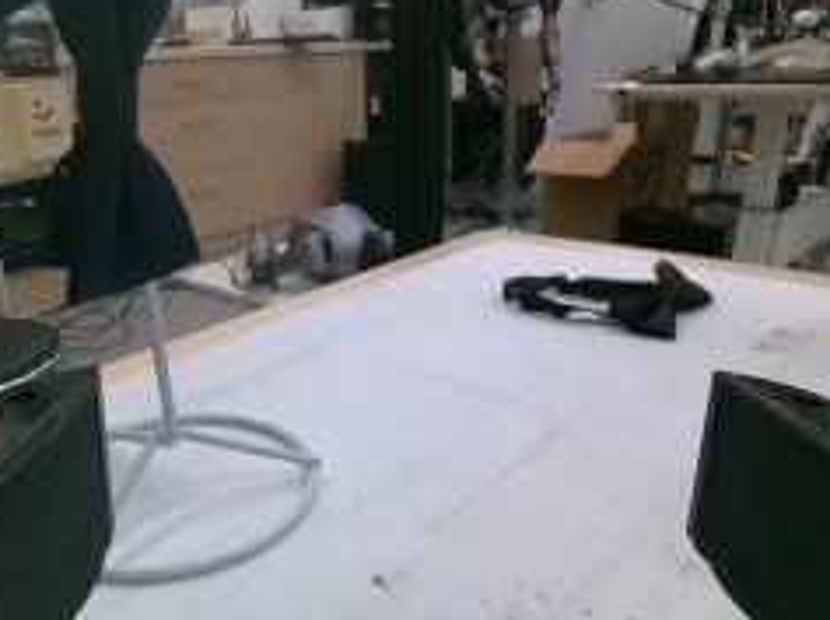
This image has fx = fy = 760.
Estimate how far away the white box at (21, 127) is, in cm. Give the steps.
True size ≈ 14.5 cm
Endpoints: (21, 82), (21, 159)
Apparent size = 159 - 82 = 77 px
Distance = focal length * true size / apparent size = 760 * 14.5 / 77 = 143.1 cm
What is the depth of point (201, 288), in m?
2.75
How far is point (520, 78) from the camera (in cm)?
353.2
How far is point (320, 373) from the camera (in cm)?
46.9
